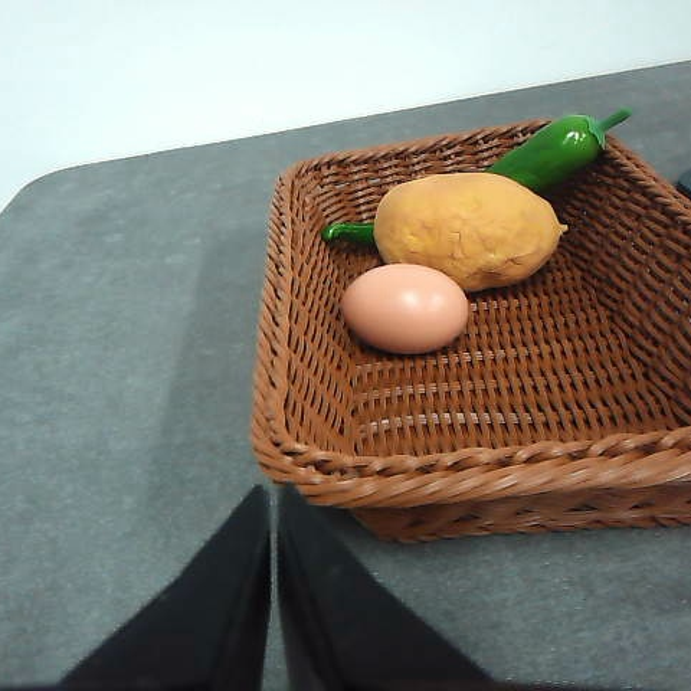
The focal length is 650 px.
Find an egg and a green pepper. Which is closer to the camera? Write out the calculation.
Egg: at (405, 308), depth ≈ 30.1 cm
Green pepper: at (569, 143), depth ≈ 35.8 cm
Depths: 30.1 < 35.8
Closer to the camera: egg
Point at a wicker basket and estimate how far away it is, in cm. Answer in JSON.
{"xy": [572, 413], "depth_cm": 27.6}
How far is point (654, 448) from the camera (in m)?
0.187
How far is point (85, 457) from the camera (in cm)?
31.7
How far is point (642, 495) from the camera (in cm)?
21.6
